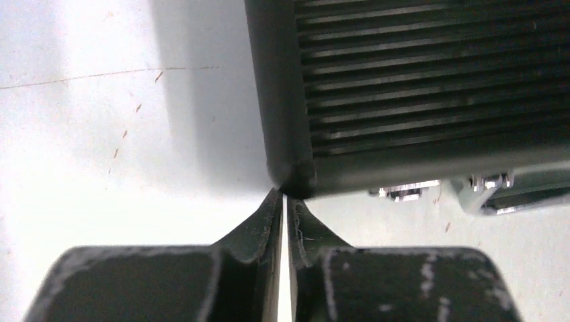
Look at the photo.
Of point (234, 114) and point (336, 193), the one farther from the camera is point (234, 114).
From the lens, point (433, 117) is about 9.2 cm away.
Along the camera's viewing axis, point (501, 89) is 9.2 cm out.
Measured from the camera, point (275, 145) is 9.2 cm away.
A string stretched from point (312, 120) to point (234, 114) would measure 7.3 cm.
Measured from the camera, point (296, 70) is 8.8 cm away.
